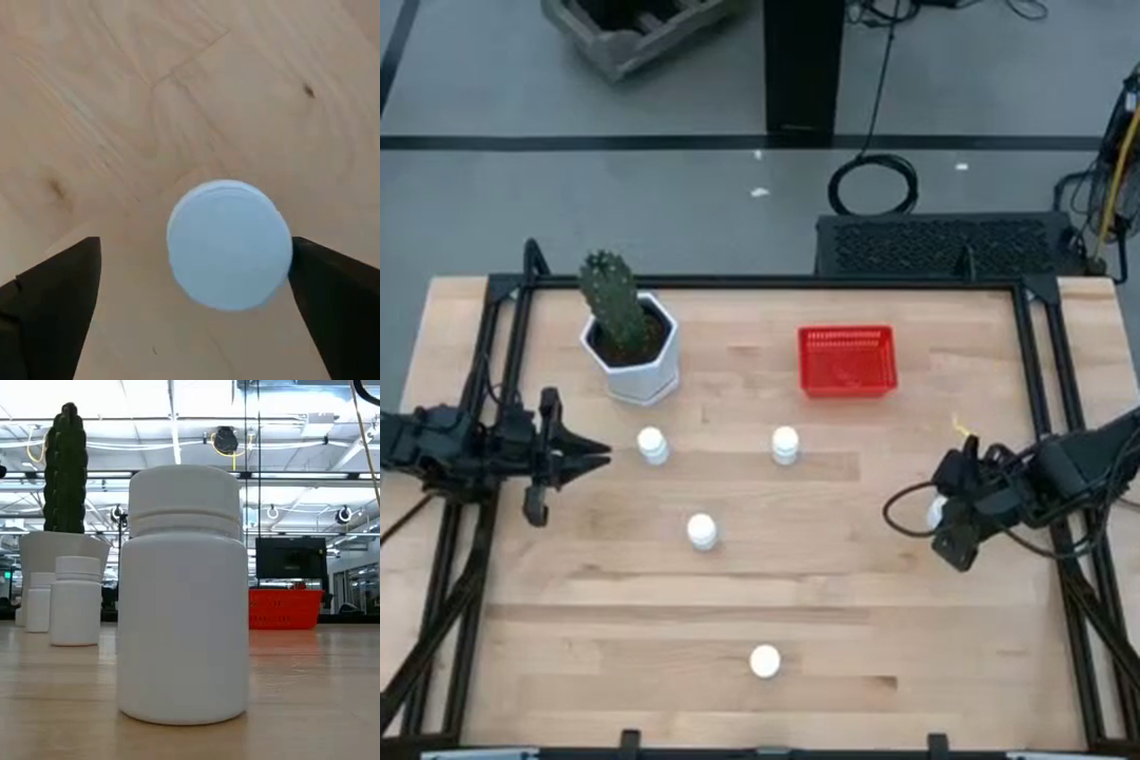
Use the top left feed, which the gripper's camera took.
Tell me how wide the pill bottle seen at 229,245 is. 3.5cm
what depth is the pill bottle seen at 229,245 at 9.7cm
